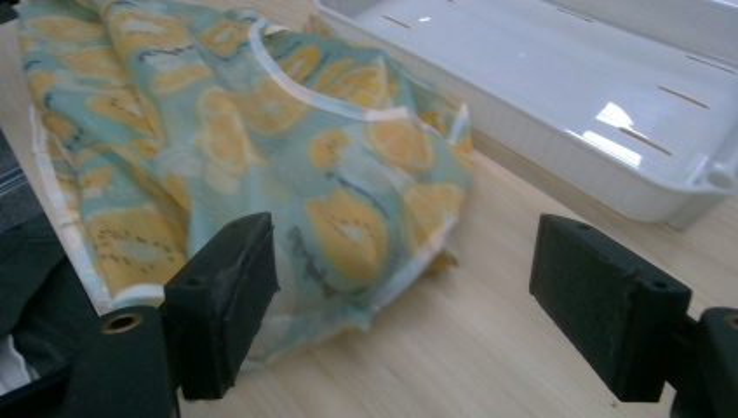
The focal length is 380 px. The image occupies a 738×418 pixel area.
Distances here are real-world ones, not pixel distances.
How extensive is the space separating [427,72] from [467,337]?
0.176 m

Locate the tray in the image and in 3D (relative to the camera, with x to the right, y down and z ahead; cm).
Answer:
(566, 87), at (15.5, -9.4, 29.3)

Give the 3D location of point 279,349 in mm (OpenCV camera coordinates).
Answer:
(-31, 50, 133)

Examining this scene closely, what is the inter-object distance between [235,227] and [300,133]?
0.106m

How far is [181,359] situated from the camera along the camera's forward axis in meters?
0.066

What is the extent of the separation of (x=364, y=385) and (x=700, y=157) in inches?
10.23

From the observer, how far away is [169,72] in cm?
18.3

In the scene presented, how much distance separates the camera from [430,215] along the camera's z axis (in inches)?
7.04

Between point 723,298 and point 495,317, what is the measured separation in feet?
0.389

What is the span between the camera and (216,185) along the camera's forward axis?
0.137 metres

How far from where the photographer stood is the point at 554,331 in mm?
189

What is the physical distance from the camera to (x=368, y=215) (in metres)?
0.164

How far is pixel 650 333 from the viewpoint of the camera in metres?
0.067

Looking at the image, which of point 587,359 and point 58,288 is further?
point 58,288

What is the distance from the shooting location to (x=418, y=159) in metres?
0.195

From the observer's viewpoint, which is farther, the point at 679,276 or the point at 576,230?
the point at 679,276

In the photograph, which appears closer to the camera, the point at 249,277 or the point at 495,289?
the point at 249,277

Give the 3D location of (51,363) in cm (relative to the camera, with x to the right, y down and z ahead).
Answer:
(-22.4, 10.9, 26.6)
